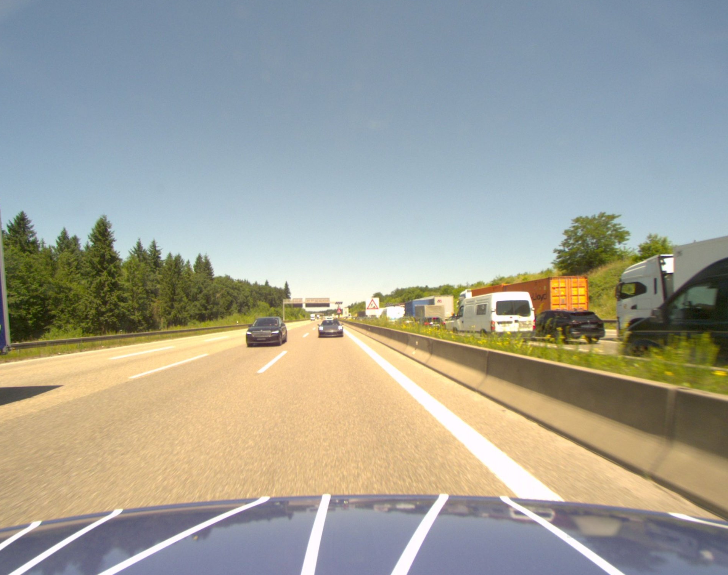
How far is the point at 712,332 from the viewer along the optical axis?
22.3 feet

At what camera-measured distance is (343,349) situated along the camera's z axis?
1656 centimetres

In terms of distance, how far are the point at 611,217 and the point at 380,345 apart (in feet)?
137

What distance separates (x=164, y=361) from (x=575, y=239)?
50.3m

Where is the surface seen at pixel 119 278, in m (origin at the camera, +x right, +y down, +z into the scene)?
(-53.40, -1.88, 70.38)

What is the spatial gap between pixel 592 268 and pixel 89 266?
89024mm

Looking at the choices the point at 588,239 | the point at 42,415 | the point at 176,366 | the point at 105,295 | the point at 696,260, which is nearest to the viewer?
the point at 42,415

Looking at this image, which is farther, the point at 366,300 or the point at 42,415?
the point at 366,300

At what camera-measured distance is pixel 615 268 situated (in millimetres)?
44033

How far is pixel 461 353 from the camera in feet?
25.9

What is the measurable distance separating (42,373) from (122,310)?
7027cm

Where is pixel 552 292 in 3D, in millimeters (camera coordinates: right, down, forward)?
(11745, 443, 23632)

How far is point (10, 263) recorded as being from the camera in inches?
244

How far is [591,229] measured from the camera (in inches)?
1794

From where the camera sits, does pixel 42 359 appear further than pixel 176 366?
Yes

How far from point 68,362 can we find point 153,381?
8.84 meters

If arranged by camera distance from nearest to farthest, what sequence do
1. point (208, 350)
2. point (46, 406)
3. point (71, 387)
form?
point (46, 406) < point (71, 387) < point (208, 350)

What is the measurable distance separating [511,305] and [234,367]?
1356 centimetres

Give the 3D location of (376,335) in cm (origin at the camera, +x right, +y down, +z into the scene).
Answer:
(60, 308, 2171)

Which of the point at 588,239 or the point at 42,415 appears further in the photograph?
the point at 588,239

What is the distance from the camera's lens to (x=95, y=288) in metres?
68.7

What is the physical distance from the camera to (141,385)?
27.1 ft

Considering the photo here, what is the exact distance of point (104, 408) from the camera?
609 cm
